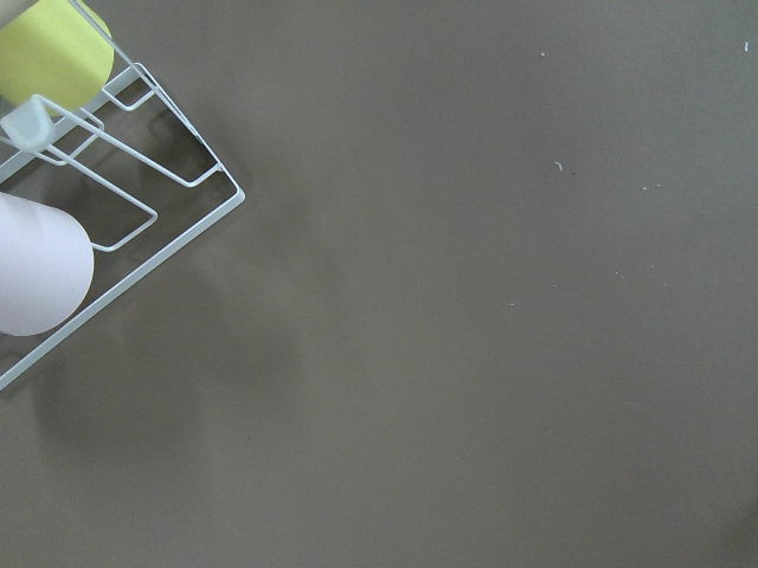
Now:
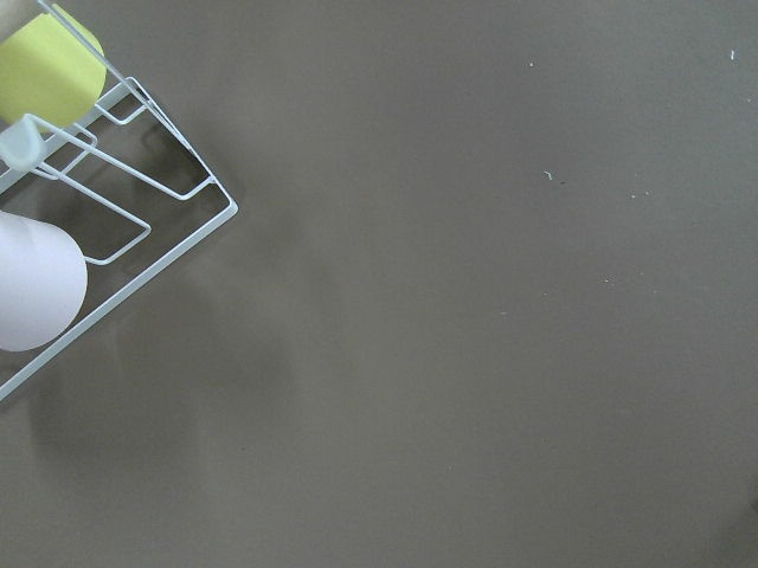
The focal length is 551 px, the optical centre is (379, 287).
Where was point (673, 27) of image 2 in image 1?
[686, 18]
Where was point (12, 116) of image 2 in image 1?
[18, 99]
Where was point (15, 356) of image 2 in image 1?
[20, 341]
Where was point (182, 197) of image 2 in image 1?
[189, 184]
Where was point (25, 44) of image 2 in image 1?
[34, 24]
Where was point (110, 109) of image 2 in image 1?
[118, 94]
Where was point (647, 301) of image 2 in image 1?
[657, 293]
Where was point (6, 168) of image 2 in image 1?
[16, 150]
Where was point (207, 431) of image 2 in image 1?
[213, 419]
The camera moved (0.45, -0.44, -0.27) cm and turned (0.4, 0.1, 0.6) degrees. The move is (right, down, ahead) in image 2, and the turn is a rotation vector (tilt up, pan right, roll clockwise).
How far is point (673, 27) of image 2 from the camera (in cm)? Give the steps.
In image 1: (686, 18)
Lens distortion: small
Without the rotation = (686, 18) rotated by (-0.4, -0.1, -0.6) degrees = (681, 20)
Parallax in x = 681 - 673 = 8 px, too small to triangulate
Depth: about 40.8 cm
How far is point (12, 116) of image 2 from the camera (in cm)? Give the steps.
In image 1: (18, 99)
Lens distortion: small
Without the rotation = (18, 99) rotated by (-0.4, -0.1, -0.6) degrees = (16, 107)
Parallax in y = 107 - 116 = -9 px, too small to triangulate
Depth: about 31.1 cm
